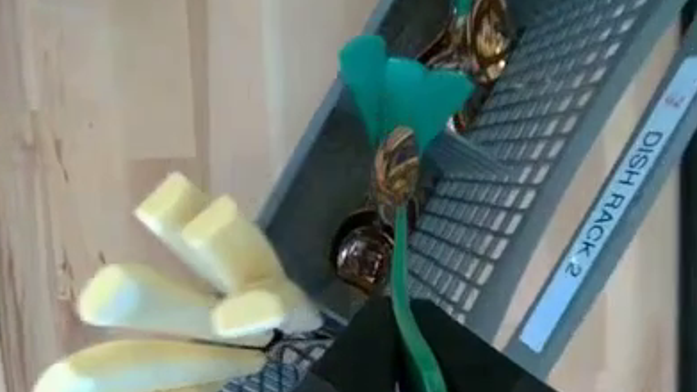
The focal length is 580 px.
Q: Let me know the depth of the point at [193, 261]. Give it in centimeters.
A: That's 16.9 centimeters.
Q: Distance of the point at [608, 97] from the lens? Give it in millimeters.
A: About 213 millimeters from the camera.
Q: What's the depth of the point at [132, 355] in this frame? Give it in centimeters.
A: Roughly 16.4 centimeters.
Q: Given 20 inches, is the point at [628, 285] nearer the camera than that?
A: yes
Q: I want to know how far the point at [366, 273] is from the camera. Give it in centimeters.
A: I'd estimate 34.2 centimeters.
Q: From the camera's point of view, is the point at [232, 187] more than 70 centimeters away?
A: no
